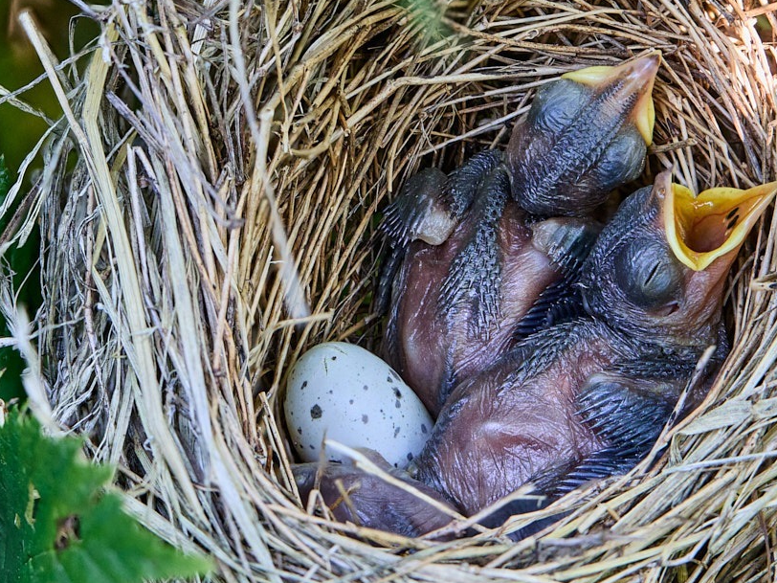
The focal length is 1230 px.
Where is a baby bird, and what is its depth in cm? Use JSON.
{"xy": [597, 355], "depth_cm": 17.3}
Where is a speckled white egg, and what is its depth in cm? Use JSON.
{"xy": [352, 406], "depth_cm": 16.4}
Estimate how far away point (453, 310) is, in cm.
17.9
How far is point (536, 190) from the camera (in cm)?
17.8
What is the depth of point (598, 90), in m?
0.171
